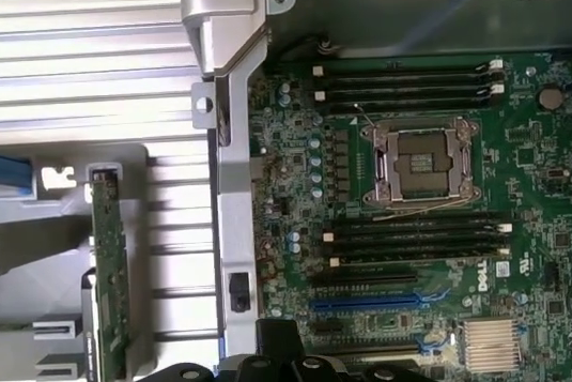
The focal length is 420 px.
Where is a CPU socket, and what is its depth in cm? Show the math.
Pixel: (422, 155)
Edge pixels: (375, 165), (470, 161)
Apparent size = sqrt((470 - 375)**2 + (165 - 161)**2) = 95 px
Real size ~ 8.0 cm
Distance from the camera = focal length * real size / apparent size = 420 * 8.0 / 95 = 35.4 cm
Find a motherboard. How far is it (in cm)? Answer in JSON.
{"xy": [420, 189], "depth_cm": 35.5}
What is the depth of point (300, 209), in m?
0.357
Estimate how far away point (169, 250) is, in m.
0.379
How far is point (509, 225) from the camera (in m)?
0.341
